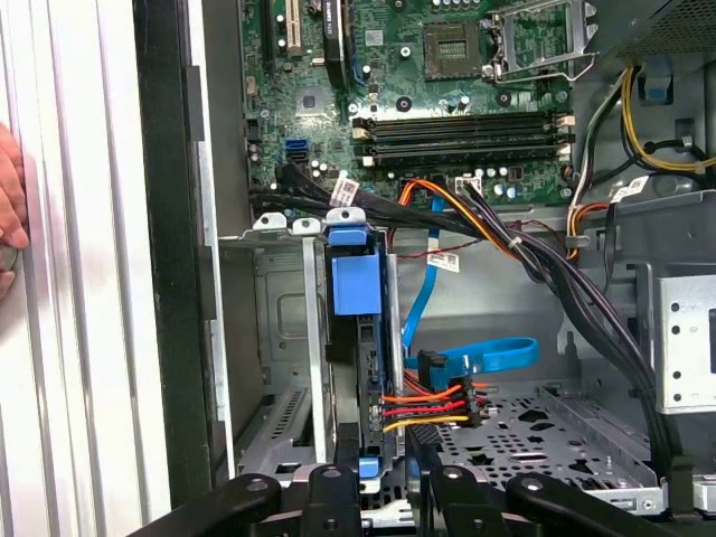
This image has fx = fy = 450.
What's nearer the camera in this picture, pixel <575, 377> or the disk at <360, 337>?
The disk at <360, 337>.
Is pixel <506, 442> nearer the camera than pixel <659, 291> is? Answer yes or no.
No.
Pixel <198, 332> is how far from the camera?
About 186 mm.
